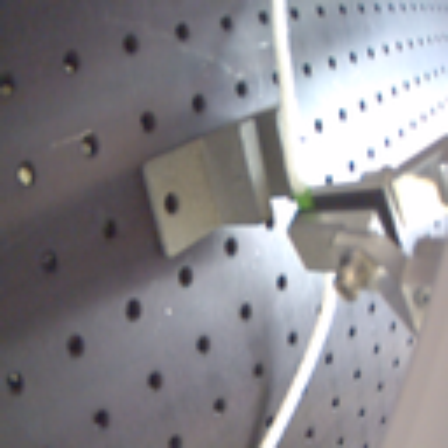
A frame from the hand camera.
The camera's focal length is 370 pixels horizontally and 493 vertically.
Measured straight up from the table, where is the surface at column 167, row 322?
about 0.0 cm

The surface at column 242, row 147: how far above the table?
about 2.7 cm

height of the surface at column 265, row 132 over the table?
about 1.9 cm

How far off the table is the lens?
about 13.1 cm

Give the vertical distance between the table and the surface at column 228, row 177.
about 1.6 cm

